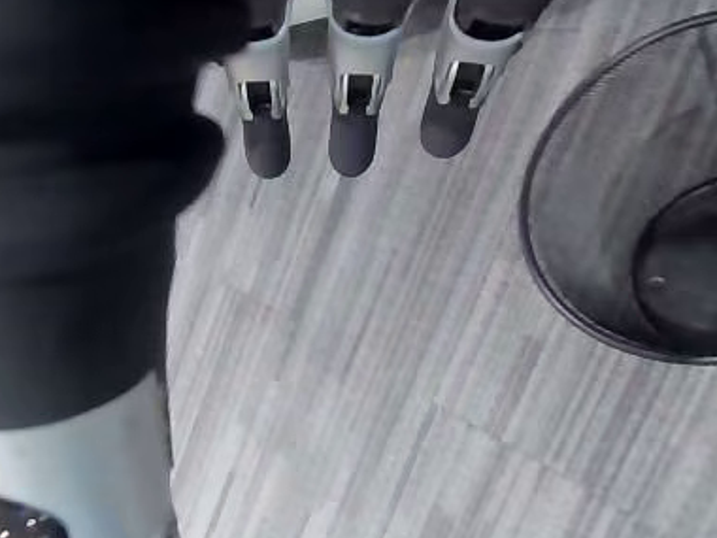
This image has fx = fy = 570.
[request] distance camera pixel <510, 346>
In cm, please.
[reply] 69.1
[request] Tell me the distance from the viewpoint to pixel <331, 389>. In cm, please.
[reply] 79.8
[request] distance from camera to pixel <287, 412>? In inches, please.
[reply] 32.5
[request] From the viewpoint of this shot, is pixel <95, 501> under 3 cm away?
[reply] no
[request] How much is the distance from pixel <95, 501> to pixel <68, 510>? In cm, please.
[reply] 0.3
